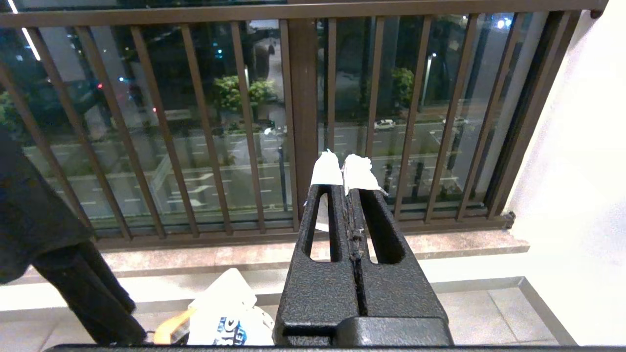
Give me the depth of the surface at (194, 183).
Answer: Looks like 1.107 meters.
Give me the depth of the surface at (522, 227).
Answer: Looks like 1.178 meters.
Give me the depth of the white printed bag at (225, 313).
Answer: Looks like 0.918 meters.
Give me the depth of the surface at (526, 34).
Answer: Looks like 0.916 meters.
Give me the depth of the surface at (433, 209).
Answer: Looks like 1.185 meters.
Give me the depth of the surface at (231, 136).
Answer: Looks like 1.017 meters.
